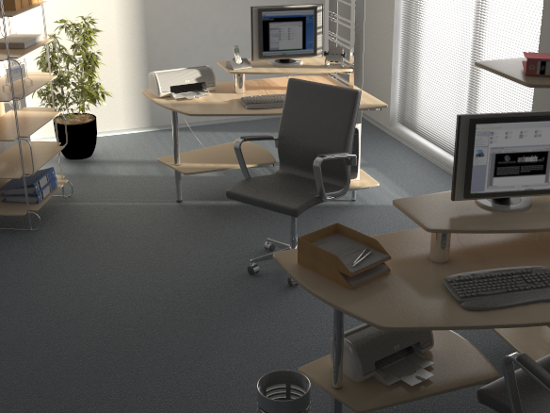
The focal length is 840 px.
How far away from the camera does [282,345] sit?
4205mm

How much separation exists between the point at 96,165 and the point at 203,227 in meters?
1.52

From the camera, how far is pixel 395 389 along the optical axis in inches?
133

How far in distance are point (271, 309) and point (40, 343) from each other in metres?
1.18

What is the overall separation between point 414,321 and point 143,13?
4.84 m

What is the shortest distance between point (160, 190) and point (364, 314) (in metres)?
3.35

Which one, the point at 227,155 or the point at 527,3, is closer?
the point at 527,3

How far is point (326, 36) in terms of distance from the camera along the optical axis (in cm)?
622

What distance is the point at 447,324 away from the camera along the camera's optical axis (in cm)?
296

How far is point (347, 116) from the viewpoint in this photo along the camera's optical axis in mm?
4720

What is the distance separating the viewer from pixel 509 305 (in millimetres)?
3057

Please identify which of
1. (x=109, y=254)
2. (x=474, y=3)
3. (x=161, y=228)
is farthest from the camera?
(x=474, y=3)

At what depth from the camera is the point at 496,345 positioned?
4159 mm

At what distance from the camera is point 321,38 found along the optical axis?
233 inches

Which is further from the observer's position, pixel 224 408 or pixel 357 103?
pixel 357 103

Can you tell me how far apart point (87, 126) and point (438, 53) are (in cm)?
282

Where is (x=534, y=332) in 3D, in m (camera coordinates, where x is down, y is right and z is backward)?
(0.61, 1.26, -4.01)

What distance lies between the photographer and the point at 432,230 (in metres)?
3.33

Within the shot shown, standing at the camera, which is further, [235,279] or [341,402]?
[235,279]

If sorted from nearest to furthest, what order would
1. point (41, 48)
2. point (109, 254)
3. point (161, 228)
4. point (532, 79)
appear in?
point (532, 79) → point (109, 254) → point (161, 228) → point (41, 48)

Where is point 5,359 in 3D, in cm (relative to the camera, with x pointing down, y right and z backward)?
(74, -130, -414)

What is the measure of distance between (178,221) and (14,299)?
50.9 inches

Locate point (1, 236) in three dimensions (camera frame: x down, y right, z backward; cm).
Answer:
(19, -174, -545)
